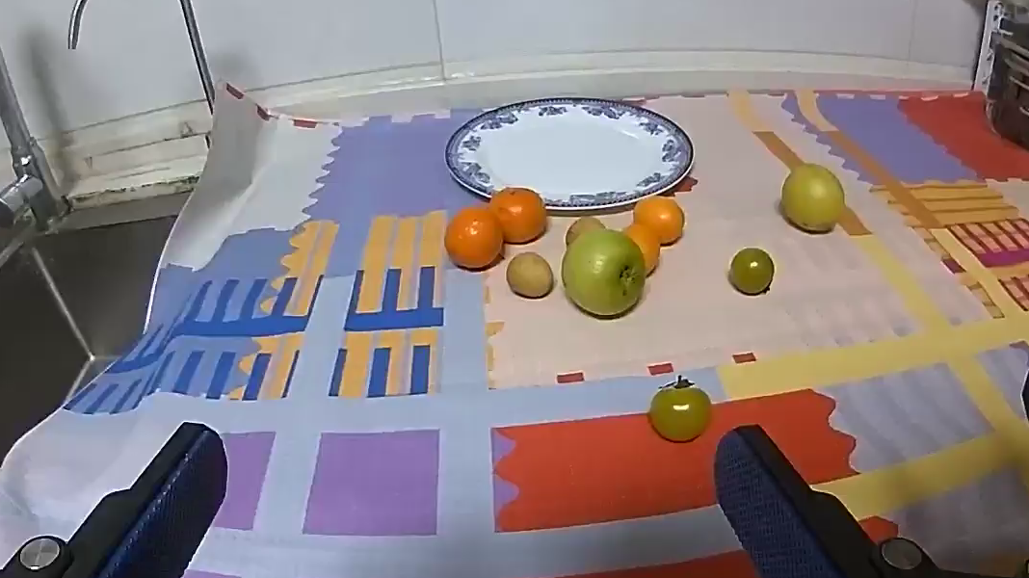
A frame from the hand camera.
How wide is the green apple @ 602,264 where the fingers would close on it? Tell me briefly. The green apple @ 602,264: about 5.0 cm.
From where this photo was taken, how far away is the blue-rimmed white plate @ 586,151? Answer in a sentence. It's roughly 52.3 cm from the lens.
